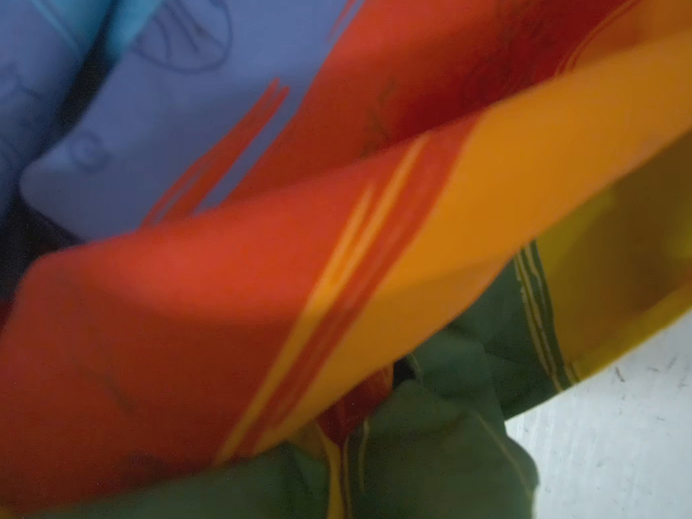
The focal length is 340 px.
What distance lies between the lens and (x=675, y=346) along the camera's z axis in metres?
0.12

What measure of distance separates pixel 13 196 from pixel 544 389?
148mm

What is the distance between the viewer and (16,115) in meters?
0.07

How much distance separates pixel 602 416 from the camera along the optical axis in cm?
12.1

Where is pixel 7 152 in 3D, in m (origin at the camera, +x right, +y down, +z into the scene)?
(-0.078, -0.023, 0.073)

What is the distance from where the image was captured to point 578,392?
4.79 inches

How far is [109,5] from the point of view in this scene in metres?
0.08

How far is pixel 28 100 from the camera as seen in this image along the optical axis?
0.07 metres

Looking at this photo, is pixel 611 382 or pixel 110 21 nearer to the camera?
pixel 110 21

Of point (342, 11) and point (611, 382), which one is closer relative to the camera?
point (342, 11)

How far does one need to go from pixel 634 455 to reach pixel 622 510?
21 mm

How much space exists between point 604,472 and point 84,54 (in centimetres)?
20.2

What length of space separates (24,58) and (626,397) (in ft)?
0.64

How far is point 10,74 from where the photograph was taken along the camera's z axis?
0.235ft

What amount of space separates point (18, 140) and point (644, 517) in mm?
220

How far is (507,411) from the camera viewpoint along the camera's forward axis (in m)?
0.10

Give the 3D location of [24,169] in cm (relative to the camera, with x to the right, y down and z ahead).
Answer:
(-7.6, -2.0, 7.5)

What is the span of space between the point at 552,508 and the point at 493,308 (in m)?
0.09

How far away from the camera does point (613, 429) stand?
0.396 feet

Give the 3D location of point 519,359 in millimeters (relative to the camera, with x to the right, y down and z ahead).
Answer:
(51, 28, 101)

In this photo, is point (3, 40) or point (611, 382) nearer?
point (3, 40)
